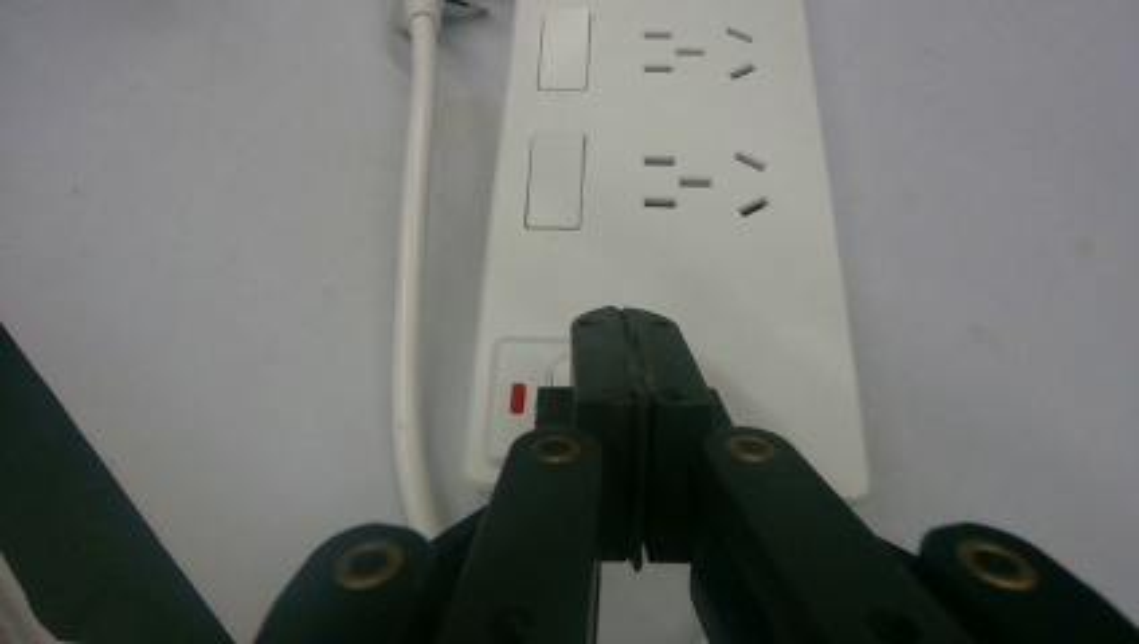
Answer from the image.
### How about the long white switch @ (554,146), does it exceed 0.98 inches across? Answer yes or no.
No

### Give me the range from the camera to the long white switch @ (554,146). No need to be exact.
6 inches

### What's the distance from my viewpoint to the power strip? No need to be exact.
6 inches

